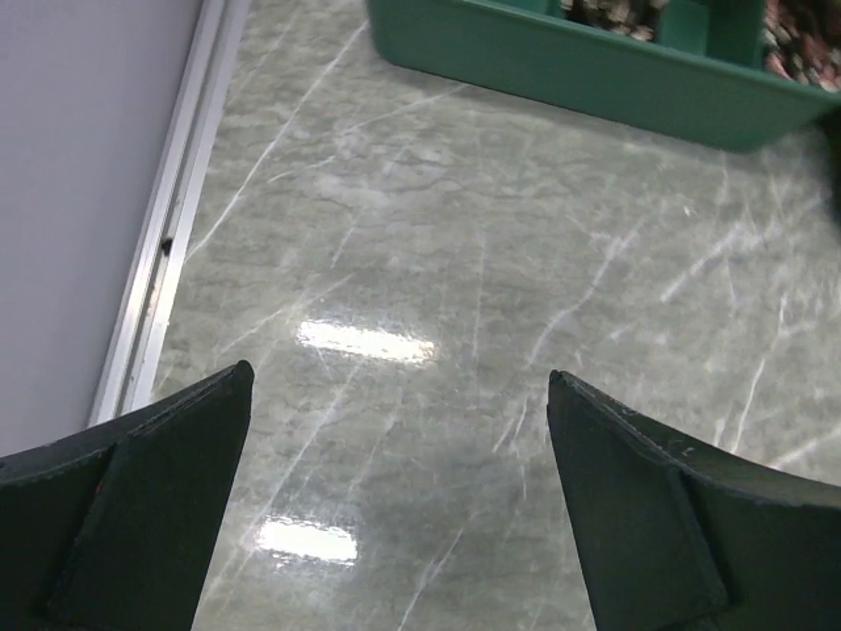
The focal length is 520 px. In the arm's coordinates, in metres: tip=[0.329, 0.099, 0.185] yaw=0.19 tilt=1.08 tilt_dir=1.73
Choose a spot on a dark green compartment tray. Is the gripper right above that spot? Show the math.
Dark green compartment tray: at (697, 86)
Going straight down, the gripper lands at: (392, 402)
Error right in the image ~ 0.169 m
Error up in the image ~ 0.180 m
Image right, in the arm's axes = (cos(yaw), sin(yaw)) = (cos(0.19), sin(0.19)) = (0.982, 0.189)
Image up, in the arm's axes = (-sin(yaw), cos(yaw)) = (-0.189, 0.982)
Move = error right * image right + error up * image up = 0.169 * (0.982, 0.189) + 0.180 * (-0.189, 0.982) = (0.132, 0.209) m
Target = tip + move = (0.329, 0.099) + (0.132, 0.209) = (0.461, 0.308) m
Distance to move = sqrt(0.132**2 + 0.209**2) = 0.247 m
Lined up (within 0.02 m)? 0.247 >= 0.02, so no
